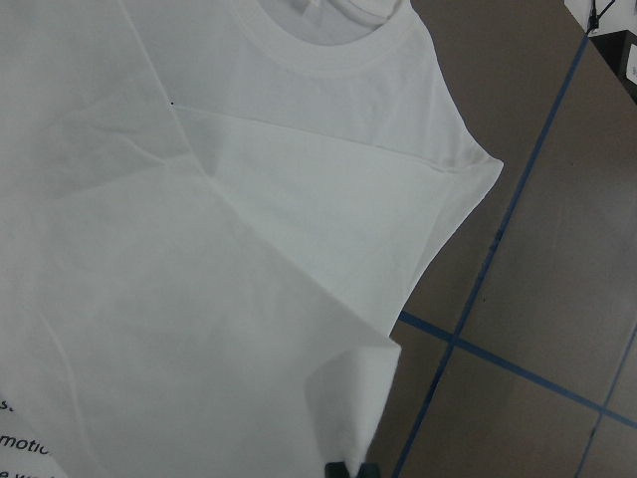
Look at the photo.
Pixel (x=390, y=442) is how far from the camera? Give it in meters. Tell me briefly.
Measured from the camera, pixel (x=390, y=442) is 0.498 m away.
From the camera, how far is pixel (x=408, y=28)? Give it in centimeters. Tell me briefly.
The distance between the lens and pixel (x=408, y=28) is 41.9 cm.
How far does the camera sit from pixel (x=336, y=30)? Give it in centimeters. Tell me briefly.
The camera is separated from pixel (x=336, y=30) by 38.2 cm.
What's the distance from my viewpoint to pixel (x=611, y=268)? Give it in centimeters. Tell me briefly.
Along the camera's viewing axis, pixel (x=611, y=268) is 67.7 cm out.
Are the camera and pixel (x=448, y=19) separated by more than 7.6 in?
yes
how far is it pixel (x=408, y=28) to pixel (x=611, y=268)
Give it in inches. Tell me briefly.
From pixel (x=408, y=28) to pixel (x=611, y=268) it is 19.3 in.
